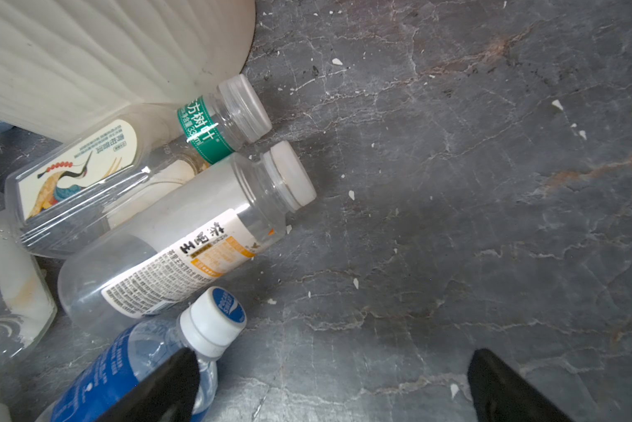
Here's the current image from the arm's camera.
To move the blue-capped bottle located at (x=210, y=324) toward the middle of the image, do I slide it left or right?
(1) right (2) left
=> 1
To push the blue-capped bottle located at (x=210, y=324) aside, should the gripper travel along the right or left part of the frame?
(1) right (2) left
=> 2
